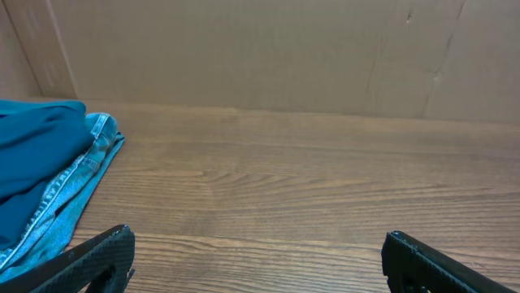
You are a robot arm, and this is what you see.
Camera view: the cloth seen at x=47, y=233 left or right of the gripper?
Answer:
Left!
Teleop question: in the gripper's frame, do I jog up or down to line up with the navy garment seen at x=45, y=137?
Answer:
Shift down.
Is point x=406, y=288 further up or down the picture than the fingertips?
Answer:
In the picture, point x=406, y=288 appears further down.
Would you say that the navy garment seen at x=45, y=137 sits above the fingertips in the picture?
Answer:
Yes.
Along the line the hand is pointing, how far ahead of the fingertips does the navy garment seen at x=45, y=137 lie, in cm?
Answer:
Approx. 22.1 centimeters.
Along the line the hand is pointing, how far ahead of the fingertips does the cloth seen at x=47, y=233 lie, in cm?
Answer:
13.1 centimeters or so.
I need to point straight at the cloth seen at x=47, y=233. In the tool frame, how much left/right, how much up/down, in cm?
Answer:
Move the gripper 21.9 centimeters left and 12.6 centimeters down.
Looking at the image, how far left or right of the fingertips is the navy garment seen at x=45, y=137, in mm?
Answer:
263 millimeters left, approximately.
